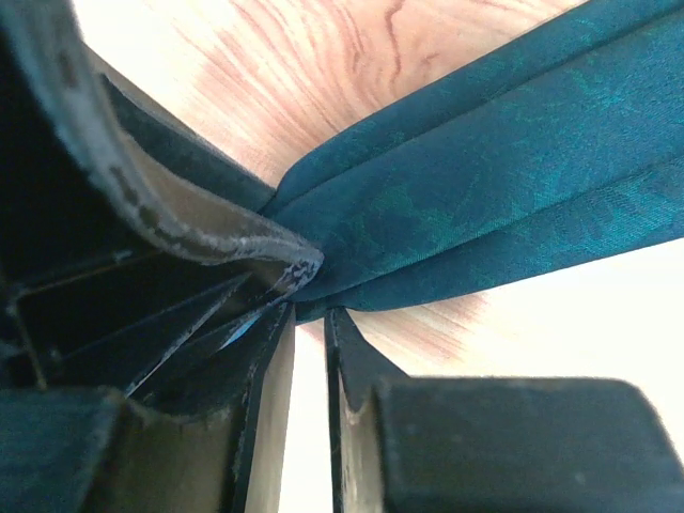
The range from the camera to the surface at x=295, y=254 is 11.0 centimeters.
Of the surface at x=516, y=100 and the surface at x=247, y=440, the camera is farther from the surface at x=516, y=100.
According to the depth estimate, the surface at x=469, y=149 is 11.8 centimeters from the camera.
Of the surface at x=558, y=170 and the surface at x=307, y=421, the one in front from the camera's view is the surface at x=558, y=170.
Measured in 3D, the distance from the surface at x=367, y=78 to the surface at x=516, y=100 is 4.2 centimeters.
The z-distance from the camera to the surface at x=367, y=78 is 13.0 centimeters.
